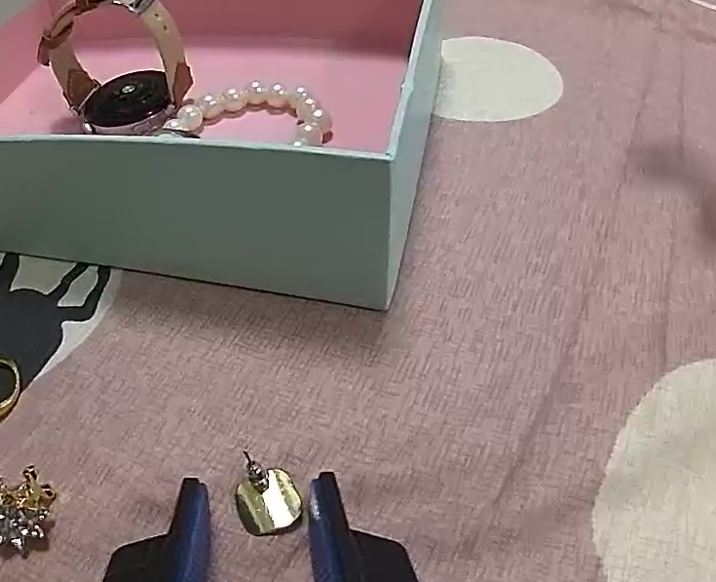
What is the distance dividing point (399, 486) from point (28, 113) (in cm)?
22.1

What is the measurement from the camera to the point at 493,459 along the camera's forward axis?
12.5cm

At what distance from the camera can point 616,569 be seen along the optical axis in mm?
106

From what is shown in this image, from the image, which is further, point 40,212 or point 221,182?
point 40,212

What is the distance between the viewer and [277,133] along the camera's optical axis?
206 millimetres

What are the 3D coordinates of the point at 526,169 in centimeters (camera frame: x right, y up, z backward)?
(5.7, 4.1, -19.2)

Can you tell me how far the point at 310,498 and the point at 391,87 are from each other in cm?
16.4

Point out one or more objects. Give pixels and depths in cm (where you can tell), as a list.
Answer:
- pearl bracelet (263, 101)
- box (165, 199): 13.9 cm

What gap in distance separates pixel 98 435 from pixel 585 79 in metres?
0.23

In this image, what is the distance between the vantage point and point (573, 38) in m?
0.25

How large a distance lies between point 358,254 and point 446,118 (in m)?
0.10

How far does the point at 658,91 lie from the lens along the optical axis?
0.23 meters

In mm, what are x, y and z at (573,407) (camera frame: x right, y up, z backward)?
(51, -26, -132)

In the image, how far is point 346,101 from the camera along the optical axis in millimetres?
218

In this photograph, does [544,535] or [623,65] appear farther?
[623,65]

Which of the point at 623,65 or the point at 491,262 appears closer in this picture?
the point at 491,262

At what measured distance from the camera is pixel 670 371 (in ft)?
0.45

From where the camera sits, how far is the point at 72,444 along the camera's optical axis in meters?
0.13
